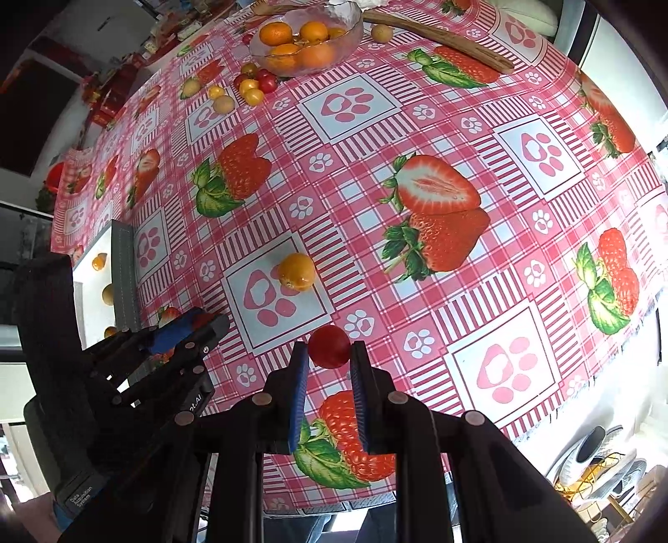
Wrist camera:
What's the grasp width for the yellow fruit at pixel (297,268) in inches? Best guess: 1.0 inches.
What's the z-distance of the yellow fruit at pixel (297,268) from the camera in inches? About 6.4 inches.
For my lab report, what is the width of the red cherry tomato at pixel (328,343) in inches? I'd put it at 0.8 inches.
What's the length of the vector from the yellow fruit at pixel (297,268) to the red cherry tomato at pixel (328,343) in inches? Somewhere around 2.4 inches.
